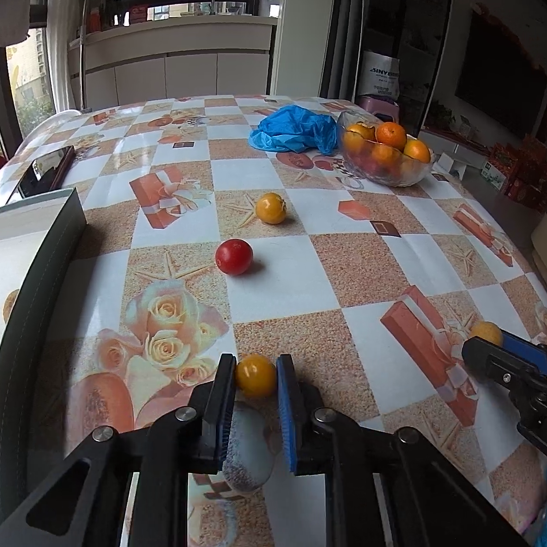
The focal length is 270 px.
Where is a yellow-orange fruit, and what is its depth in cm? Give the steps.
Pixel: (256, 375)
Endpoints: (256, 353), (256, 398)
Size in the image = 398 − 353 = 45 px
True size ≈ 2.0 cm
Depth = focal length × true size ÷ size in the image = 270 × 2.0 ÷ 45 = 12.0 cm
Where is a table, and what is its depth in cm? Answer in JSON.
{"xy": [409, 238], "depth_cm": 21.0}
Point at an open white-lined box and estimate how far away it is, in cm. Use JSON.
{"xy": [47, 265], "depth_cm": 13.3}
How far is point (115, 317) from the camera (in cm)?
14.2
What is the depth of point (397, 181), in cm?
25.3
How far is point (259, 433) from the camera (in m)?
0.112
